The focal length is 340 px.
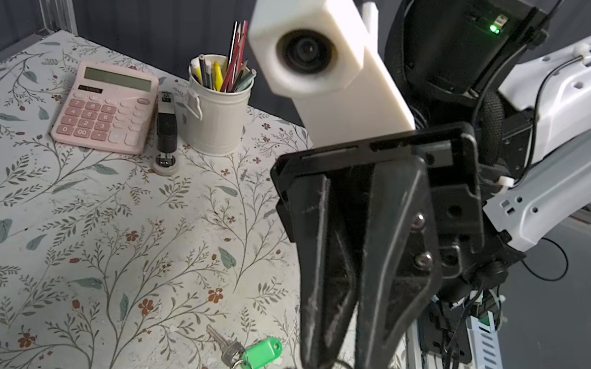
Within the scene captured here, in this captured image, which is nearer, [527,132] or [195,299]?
[527,132]

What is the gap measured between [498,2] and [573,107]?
12.8 cm

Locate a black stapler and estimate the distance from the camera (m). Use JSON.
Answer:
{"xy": [166, 127], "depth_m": 0.478}

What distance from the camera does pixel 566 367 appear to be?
0.479 meters

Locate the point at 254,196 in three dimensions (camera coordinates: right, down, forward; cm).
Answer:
(-6.3, 1.7, 52.3)

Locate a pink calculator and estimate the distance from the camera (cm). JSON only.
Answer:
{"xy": [106, 111], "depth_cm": 51.7}

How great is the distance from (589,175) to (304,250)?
351mm

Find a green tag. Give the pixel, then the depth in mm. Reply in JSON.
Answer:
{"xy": [260, 351], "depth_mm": 375}

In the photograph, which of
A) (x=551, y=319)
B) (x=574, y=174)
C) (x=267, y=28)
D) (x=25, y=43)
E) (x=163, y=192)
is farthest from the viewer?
(x=25, y=43)

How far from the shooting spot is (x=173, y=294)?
0.390 m

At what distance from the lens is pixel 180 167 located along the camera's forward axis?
0.517 meters

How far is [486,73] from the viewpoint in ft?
0.639

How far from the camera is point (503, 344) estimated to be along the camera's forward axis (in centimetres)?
47.4

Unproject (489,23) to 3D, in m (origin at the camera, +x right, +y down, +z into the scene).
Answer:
(0.102, -0.079, 0.180)

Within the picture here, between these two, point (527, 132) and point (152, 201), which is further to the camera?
point (152, 201)

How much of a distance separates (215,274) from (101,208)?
0.168 m

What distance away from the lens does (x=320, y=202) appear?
15.3cm

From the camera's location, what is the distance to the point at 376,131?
0.166 m

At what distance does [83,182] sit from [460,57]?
0.461 meters

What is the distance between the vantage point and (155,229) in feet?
1.441
